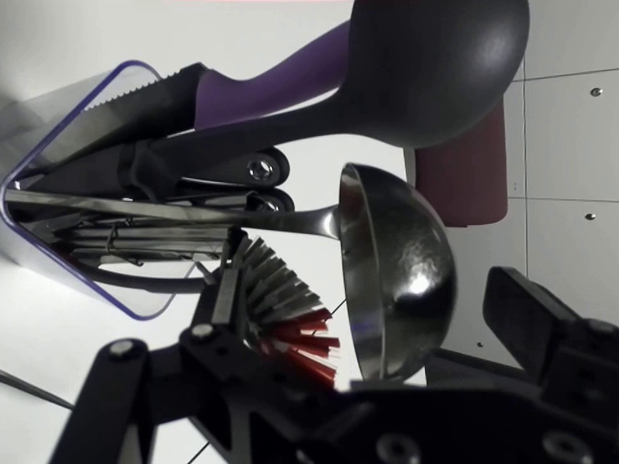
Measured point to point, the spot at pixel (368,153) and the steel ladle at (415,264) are 58.7 cm apart.
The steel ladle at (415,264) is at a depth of 14.5 cm.
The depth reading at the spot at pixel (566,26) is 125.7 cm.
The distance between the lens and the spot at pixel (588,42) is 124.6 cm.
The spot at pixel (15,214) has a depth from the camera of 28.6 cm.
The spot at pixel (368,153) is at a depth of 71.2 cm.
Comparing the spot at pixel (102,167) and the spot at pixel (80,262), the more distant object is the spot at pixel (80,262).
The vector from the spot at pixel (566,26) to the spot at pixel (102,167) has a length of 140.7 cm.
